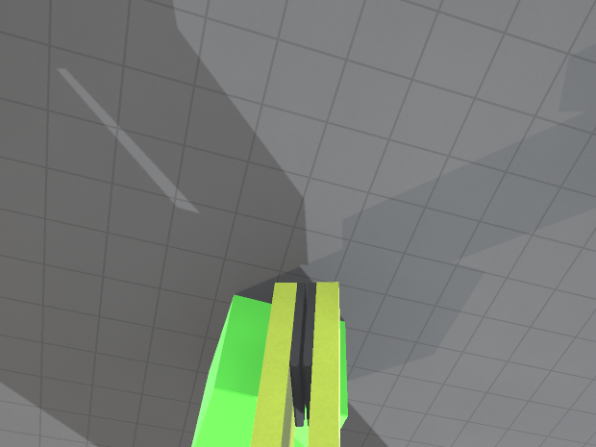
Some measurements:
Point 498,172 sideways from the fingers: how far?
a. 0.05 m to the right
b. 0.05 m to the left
a. 0.05 m to the right

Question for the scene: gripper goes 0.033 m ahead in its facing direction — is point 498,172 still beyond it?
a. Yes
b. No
b. No

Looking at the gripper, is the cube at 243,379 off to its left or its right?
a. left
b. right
a. left

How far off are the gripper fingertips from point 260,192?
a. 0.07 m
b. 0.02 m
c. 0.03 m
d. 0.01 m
c. 0.03 m

